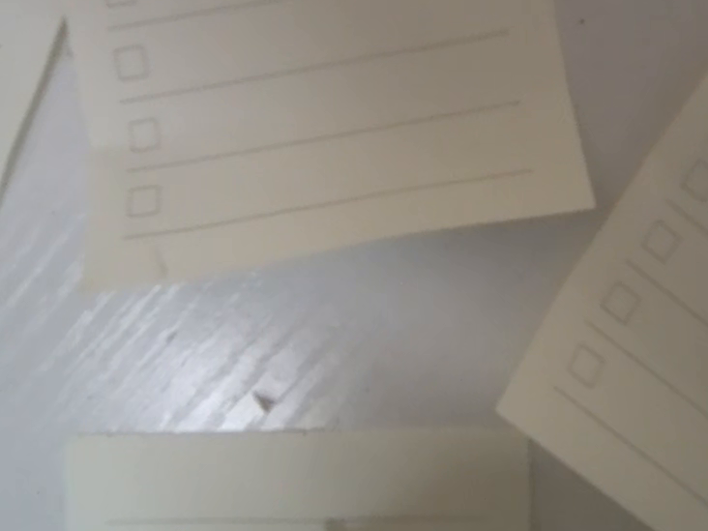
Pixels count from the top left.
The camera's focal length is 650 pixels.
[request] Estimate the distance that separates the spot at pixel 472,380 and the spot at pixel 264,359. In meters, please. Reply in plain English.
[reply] Roughly 0.031 m.
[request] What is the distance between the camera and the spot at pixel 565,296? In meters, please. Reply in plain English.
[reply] 0.092 m.
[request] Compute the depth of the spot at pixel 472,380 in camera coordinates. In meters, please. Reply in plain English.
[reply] Close to 0.095 m.
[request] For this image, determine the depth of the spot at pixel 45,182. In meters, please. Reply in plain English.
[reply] That's 0.101 m.
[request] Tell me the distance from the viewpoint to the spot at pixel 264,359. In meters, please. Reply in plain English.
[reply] 0.099 m.
